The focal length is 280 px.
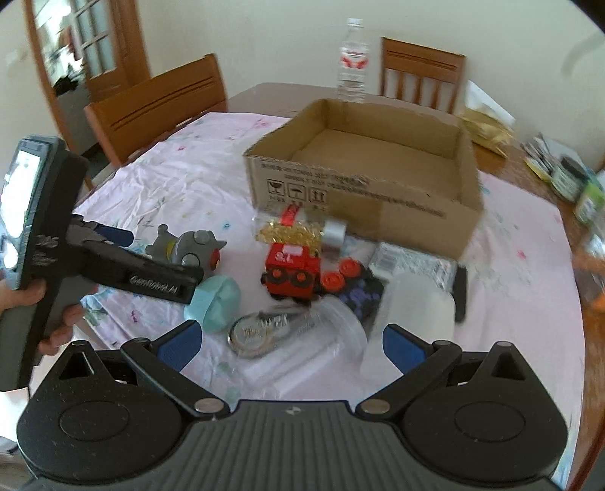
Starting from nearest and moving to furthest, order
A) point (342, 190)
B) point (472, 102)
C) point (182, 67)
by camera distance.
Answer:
1. point (342, 190)
2. point (472, 102)
3. point (182, 67)

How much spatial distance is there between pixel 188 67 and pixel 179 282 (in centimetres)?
68.0

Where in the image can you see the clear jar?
(321, 340)

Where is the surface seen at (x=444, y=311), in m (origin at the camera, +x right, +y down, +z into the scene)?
(0.122, 0.042, 0.200)

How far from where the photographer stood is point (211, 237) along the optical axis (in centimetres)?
26.7

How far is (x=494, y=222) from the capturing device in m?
0.317

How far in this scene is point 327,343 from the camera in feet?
0.756

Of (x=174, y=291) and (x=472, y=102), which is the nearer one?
(x=174, y=291)

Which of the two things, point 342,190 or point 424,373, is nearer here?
point 424,373

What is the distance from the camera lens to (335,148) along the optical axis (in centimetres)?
42.1

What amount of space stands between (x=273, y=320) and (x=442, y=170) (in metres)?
0.343

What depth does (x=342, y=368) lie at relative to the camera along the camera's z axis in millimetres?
215

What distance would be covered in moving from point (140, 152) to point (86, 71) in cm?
237.5

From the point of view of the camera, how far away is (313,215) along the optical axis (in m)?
0.270

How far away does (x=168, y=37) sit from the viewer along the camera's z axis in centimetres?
133.9

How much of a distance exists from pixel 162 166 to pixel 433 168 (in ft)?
1.459

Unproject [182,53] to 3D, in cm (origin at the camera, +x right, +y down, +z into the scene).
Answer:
(-74.4, -138.4, 141.2)

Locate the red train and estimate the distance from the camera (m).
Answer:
(291, 268), 0.249 m

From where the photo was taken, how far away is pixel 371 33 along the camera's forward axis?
96.7cm

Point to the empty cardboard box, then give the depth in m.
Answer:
(378,211), 0.265 m
